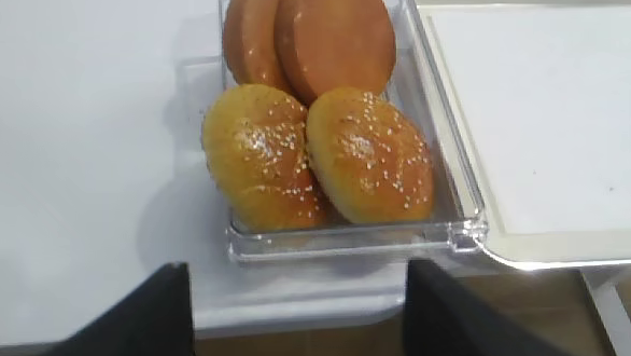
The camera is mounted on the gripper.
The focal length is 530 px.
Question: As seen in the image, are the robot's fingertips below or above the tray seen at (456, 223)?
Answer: below

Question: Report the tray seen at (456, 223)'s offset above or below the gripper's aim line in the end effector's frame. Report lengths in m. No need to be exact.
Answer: 0.04 down

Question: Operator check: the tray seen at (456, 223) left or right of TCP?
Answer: right

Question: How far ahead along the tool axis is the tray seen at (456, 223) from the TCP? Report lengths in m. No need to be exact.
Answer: 0.14

